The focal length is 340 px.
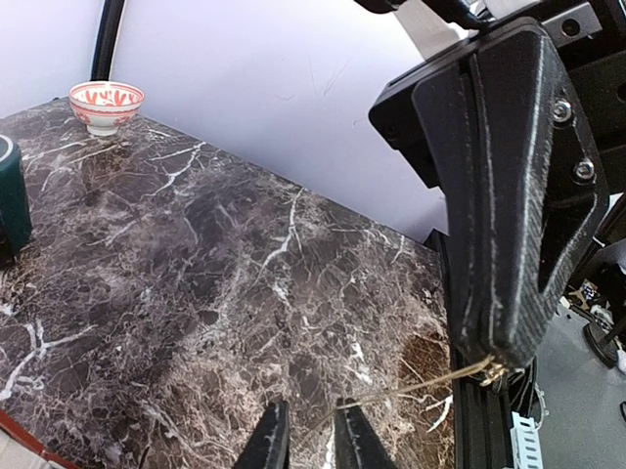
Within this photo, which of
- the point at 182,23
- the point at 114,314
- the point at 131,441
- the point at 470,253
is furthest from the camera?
the point at 182,23

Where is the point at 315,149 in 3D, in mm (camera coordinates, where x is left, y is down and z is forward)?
(-18, -145, 548)

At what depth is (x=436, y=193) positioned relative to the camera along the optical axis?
53.1 cm

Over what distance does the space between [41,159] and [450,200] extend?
0.447 meters

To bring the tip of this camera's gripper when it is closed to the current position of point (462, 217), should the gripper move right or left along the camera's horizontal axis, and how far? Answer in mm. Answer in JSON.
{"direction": "right", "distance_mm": 32}

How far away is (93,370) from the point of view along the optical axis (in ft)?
0.605

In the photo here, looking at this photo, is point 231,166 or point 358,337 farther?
point 231,166

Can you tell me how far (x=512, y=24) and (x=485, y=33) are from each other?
14 mm

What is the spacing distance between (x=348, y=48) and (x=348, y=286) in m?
0.355

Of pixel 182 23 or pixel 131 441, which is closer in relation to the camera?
pixel 131 441

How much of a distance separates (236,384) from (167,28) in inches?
23.31

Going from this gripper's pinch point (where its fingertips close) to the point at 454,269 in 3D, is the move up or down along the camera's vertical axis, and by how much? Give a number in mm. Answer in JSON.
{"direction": "up", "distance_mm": 47}

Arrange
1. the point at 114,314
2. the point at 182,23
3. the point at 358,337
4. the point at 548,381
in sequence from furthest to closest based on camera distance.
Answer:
the point at 182,23, the point at 548,381, the point at 358,337, the point at 114,314

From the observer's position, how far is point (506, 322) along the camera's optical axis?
0.169 feet

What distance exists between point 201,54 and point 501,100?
576 millimetres

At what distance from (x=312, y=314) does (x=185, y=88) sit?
47.6 cm

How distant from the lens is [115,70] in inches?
22.01

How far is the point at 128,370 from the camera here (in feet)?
0.647

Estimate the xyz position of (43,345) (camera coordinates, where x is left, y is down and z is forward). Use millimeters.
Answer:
(184, 77, 178)

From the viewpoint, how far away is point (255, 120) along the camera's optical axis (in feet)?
1.800

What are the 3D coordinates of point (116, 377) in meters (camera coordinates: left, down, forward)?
(0.127, 0.096, 0.189)

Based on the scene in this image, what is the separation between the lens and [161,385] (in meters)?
0.199

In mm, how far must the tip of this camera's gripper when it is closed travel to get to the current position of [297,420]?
147

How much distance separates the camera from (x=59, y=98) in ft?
1.547

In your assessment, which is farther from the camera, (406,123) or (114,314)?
(114,314)

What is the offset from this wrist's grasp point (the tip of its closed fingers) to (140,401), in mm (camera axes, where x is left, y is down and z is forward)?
(110, 55, 92)

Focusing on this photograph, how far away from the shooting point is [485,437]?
246 mm
